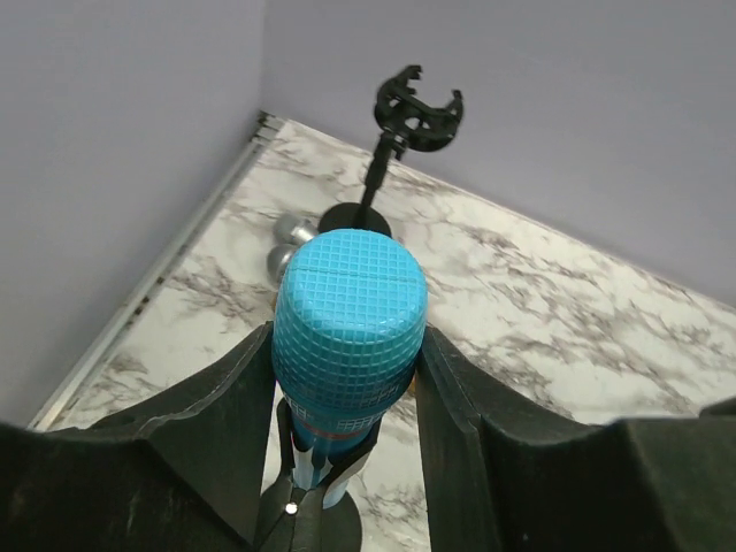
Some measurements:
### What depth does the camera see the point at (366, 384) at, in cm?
approx. 11.6 cm

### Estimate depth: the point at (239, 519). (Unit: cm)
approx. 9.4 cm

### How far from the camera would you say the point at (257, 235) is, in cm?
approx. 61.7 cm

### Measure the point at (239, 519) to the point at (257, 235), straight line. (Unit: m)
approx. 0.550 m

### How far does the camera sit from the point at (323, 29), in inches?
approx. 25.2 in

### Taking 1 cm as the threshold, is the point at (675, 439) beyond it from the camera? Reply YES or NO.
YES

